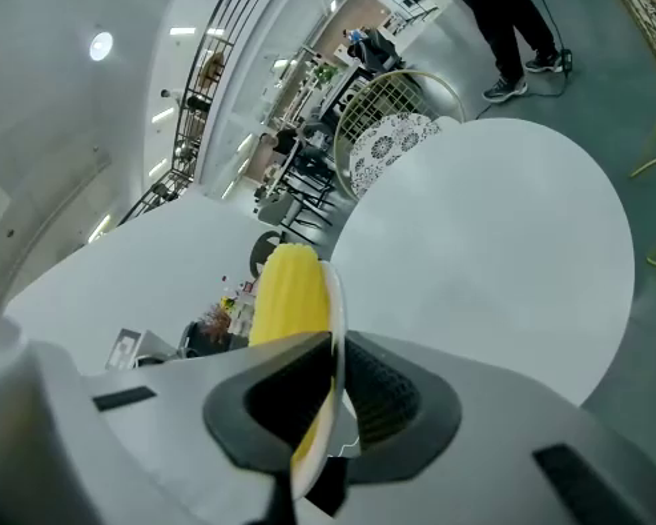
Comparing point column 470, row 325 with point column 337, row 384, the nearer to the camera is point column 337, row 384.
With point column 386, row 181 set to zero depth, point column 170, row 301 sits at 185 cm.
Looking through the camera, point column 190, row 225 is about 302 cm away.
Between point column 170, row 301 and point column 386, row 181, the distance is 292 cm.
The distance separating point column 280, row 183 and point column 190, row 225 is roughly 173 cm.
Measured from the camera, point column 168, row 280 is 237 cm away.
As the crow flies, point column 470, row 325 to point column 337, row 384 is 16 cm.
